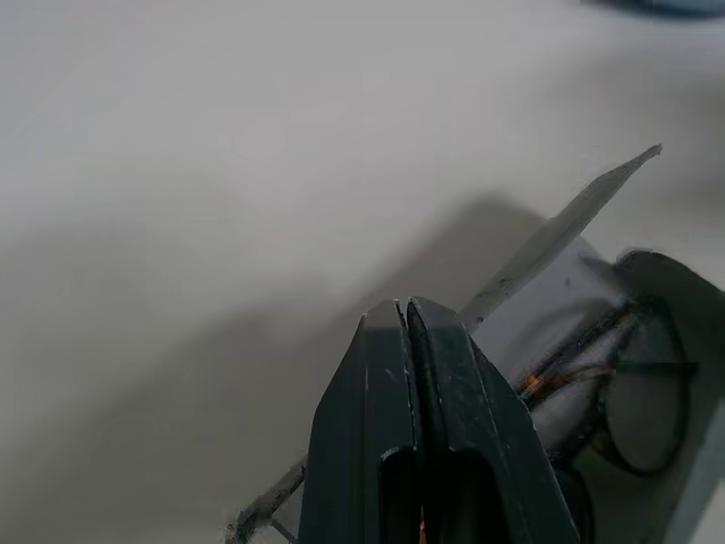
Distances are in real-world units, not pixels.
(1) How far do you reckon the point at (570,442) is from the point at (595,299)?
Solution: My estimate is 4.8 centimeters.
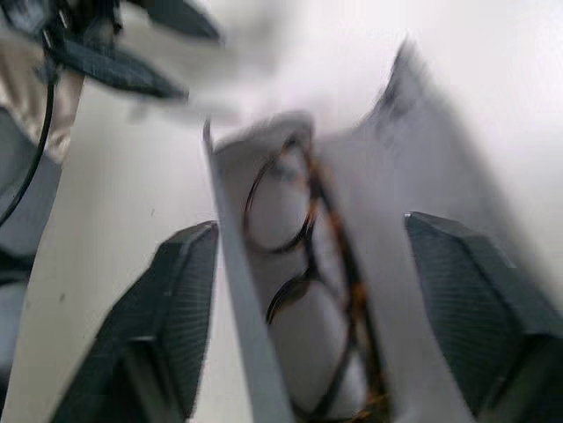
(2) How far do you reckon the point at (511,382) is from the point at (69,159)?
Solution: My estimate is 25.9 centimeters.
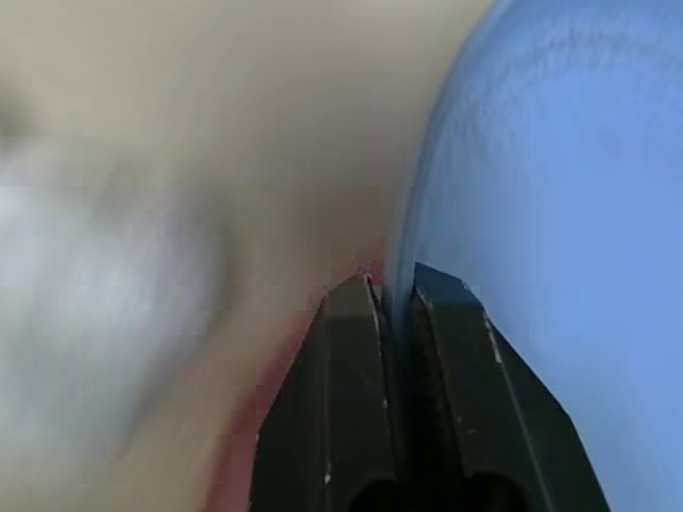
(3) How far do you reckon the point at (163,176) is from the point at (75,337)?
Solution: My estimate is 4.8 centimeters.
